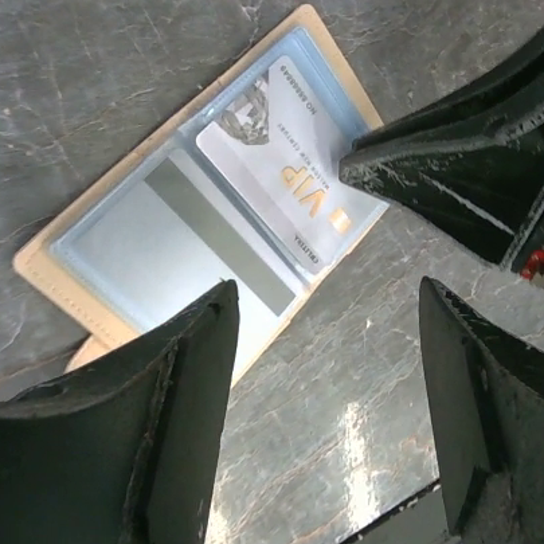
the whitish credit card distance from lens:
23.3cm.
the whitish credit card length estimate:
8.4cm.
